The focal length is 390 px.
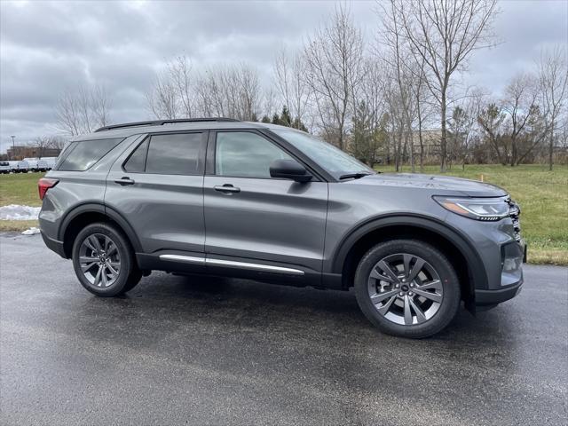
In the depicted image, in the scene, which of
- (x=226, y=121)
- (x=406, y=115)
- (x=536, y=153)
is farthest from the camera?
(x=536, y=153)

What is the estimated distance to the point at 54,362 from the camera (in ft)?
9.84

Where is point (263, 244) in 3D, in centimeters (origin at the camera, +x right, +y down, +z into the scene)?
(-19, 29, 357)

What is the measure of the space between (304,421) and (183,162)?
106 inches

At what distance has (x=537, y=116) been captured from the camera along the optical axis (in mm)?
44000

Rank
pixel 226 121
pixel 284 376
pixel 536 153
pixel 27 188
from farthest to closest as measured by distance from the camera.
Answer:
pixel 536 153
pixel 27 188
pixel 226 121
pixel 284 376

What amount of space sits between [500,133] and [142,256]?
52760mm

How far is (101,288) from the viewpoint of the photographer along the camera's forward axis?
4363mm

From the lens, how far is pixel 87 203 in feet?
14.0

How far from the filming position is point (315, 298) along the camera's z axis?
4281 mm

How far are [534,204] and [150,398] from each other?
42.1 feet

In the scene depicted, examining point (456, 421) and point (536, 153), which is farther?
point (536, 153)

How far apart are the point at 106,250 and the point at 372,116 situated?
78.0 ft

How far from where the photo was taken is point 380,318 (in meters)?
3.30

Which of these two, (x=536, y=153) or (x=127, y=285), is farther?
(x=536, y=153)

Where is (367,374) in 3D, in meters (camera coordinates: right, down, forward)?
(0.59, 1.14, 2.77)

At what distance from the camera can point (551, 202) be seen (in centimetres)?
1232

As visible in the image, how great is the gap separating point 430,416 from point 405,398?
205 millimetres

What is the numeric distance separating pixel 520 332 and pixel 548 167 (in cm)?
4251

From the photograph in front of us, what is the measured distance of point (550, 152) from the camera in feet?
116

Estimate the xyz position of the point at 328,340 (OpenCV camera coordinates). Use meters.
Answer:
(0.38, 1.07, 3.28)

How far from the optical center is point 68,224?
4.43 meters

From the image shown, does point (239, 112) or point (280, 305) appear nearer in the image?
point (280, 305)
